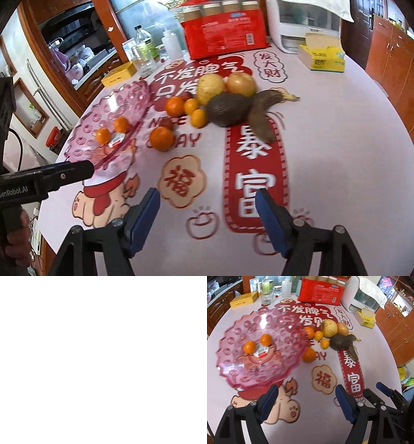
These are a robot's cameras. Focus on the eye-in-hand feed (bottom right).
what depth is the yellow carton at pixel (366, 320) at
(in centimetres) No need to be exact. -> about 44 centimetres
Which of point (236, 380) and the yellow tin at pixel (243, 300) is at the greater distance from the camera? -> the yellow tin at pixel (243, 300)
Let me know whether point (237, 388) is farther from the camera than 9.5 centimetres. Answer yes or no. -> yes
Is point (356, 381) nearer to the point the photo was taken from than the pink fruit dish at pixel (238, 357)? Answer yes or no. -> no
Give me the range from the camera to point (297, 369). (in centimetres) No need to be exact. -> about 26 centimetres
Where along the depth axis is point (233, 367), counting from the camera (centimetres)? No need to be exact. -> about 17 centimetres
